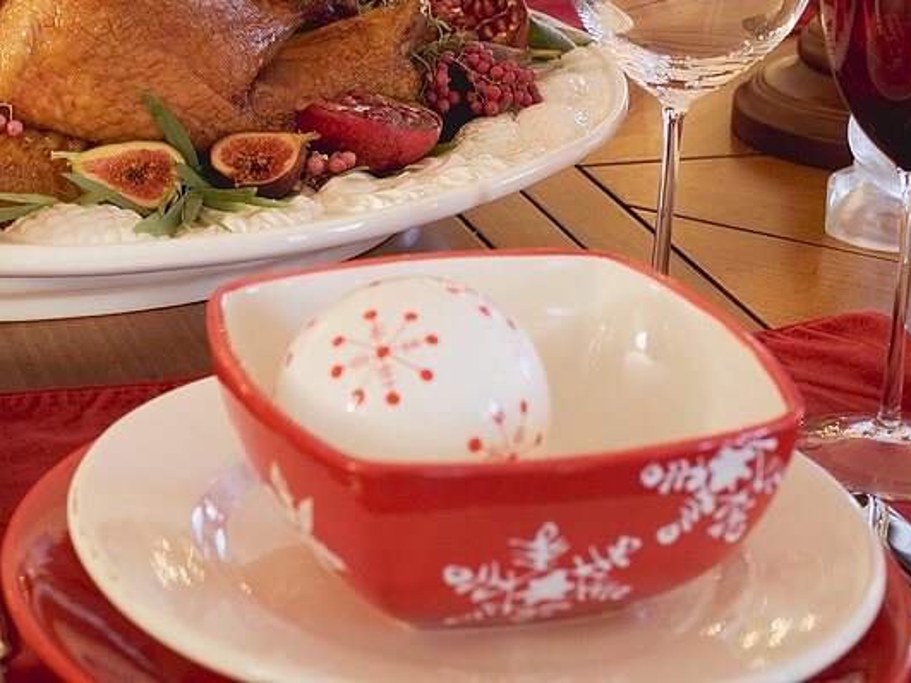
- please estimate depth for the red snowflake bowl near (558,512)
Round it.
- 0.85 m
